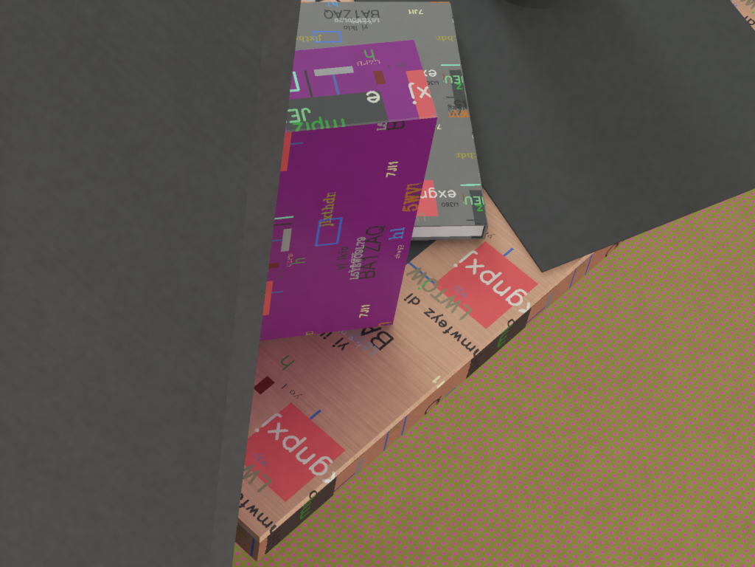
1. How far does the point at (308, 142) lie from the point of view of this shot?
approx. 1.13 m
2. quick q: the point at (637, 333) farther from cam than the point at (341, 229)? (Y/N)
Y
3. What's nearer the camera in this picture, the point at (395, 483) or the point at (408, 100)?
the point at (408, 100)
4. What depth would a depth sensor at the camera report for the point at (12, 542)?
approx. 1.36 m
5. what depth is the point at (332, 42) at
approx. 1.42 m
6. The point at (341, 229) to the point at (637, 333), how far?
approx. 1.30 m
